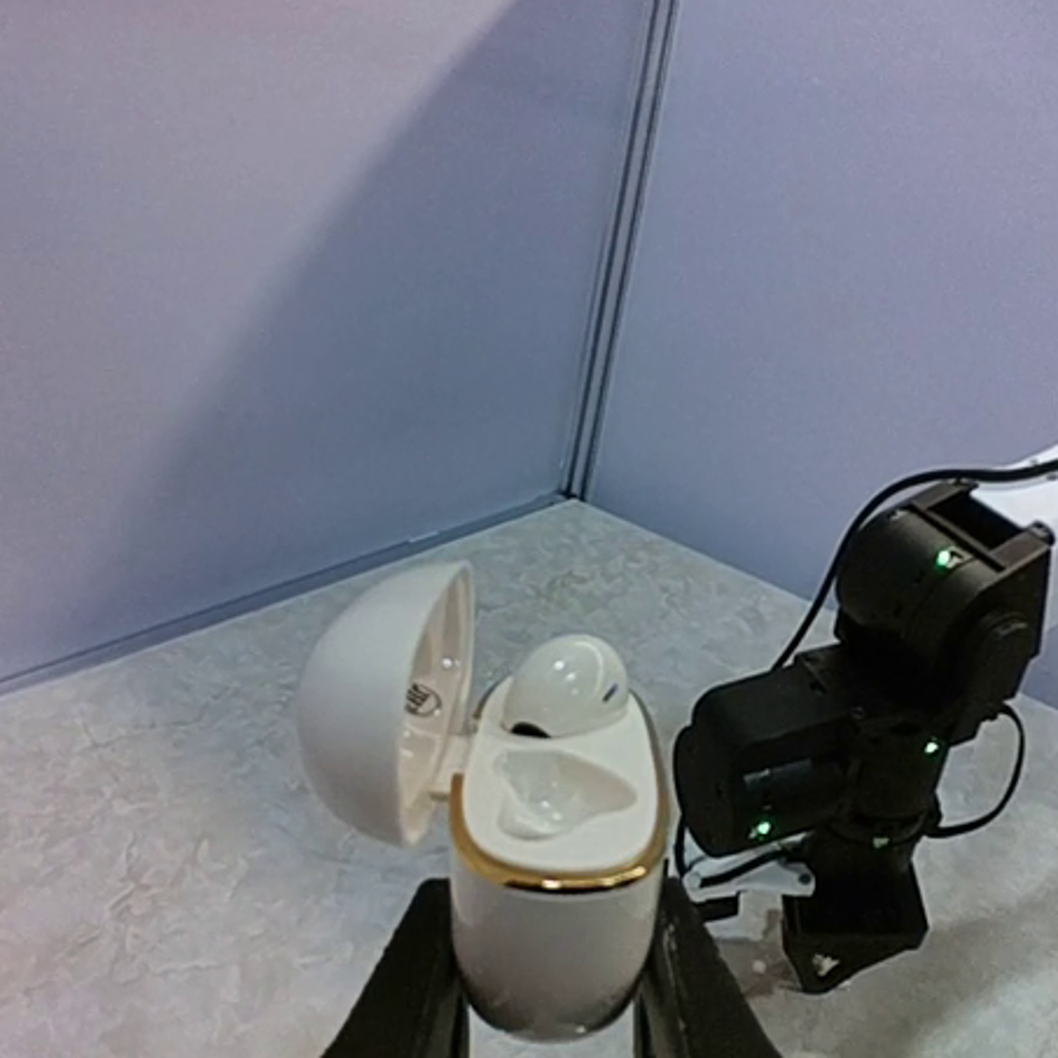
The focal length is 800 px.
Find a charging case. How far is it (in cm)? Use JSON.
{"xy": [557, 818], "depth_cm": 7.1}
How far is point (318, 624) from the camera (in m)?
0.664
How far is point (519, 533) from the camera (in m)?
0.903
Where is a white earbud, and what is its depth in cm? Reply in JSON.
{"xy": [566, 690], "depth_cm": 8.4}
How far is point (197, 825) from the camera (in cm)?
42.9
